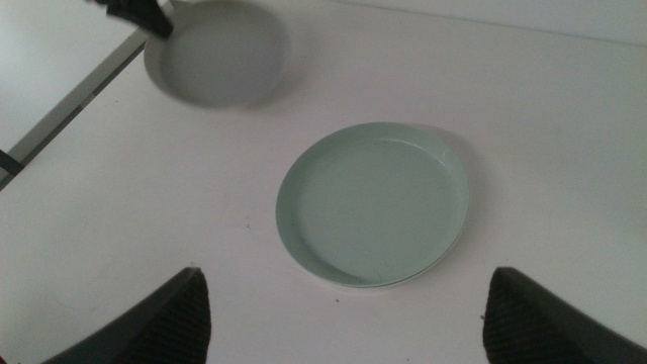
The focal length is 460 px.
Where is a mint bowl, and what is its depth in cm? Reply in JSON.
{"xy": [374, 202], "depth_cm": 45.3}
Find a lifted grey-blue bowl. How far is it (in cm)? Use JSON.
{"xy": [218, 51], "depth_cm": 60.4}
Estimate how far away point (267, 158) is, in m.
0.533
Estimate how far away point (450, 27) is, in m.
0.573
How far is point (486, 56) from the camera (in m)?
0.530
